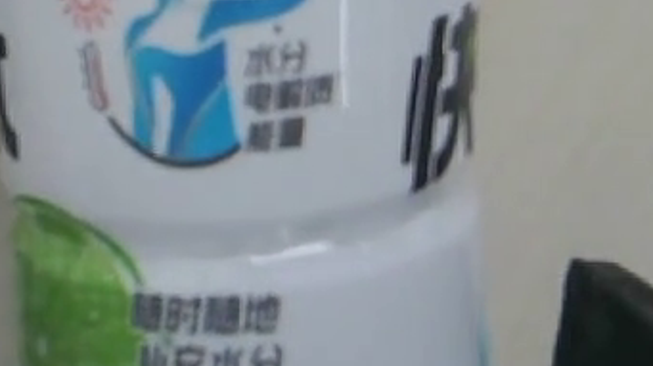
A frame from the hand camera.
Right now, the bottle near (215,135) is 0.040 m from the gripper tips.
